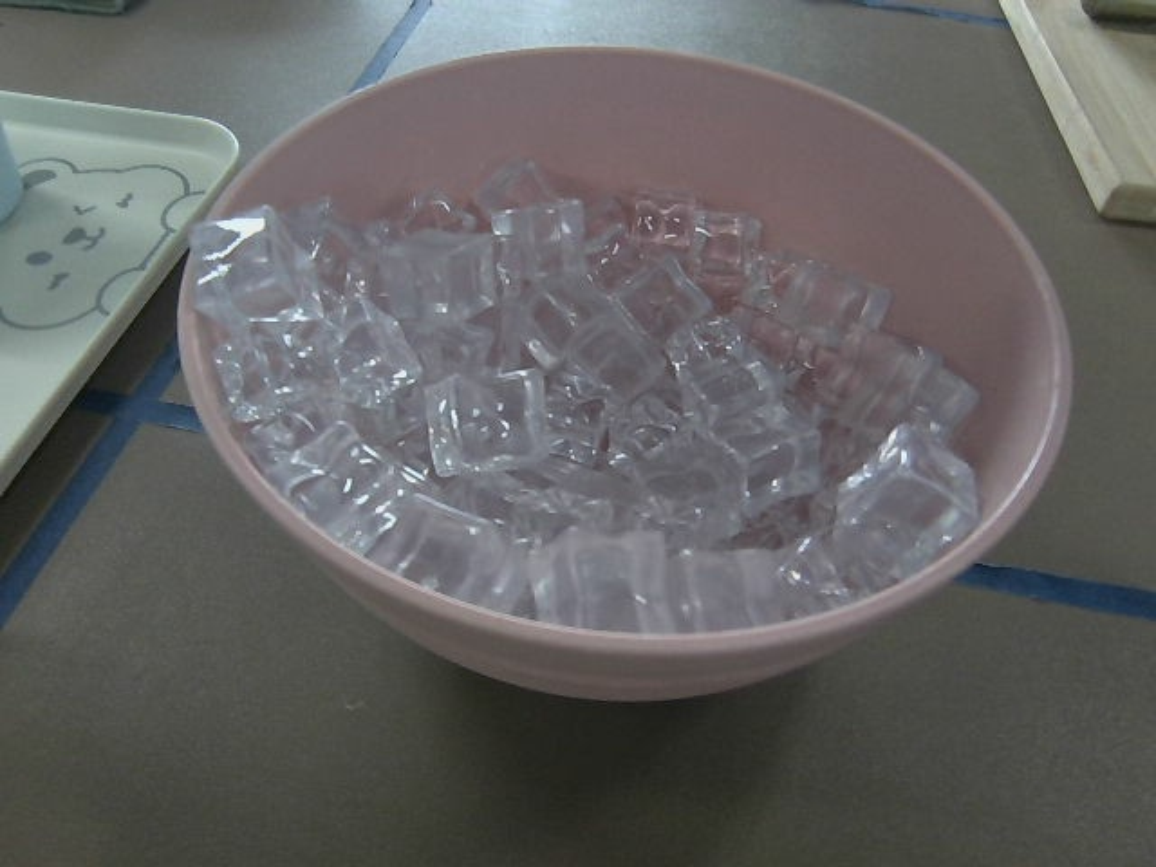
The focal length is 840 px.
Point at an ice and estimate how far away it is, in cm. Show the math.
Location: (488, 419)
Endpoints: (429, 427), (544, 416)
Size in the image = √((544 - 429)² + (427 - 416)²) = 116 px
True size ≈ 3.0 cm
Distance from the camera = focal length × true size / size in the image = 840 × 3.0 / 116 = 21.7 cm
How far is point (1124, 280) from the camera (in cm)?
35.3
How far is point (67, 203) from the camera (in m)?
0.35
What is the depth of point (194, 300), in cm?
18.1
